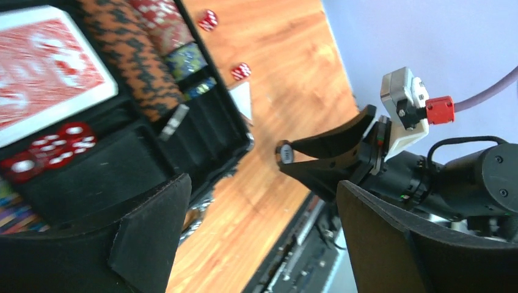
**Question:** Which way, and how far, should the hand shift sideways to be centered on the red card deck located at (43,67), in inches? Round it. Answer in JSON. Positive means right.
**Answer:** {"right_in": -6}

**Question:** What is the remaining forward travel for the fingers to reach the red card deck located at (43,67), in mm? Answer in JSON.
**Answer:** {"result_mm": 75}

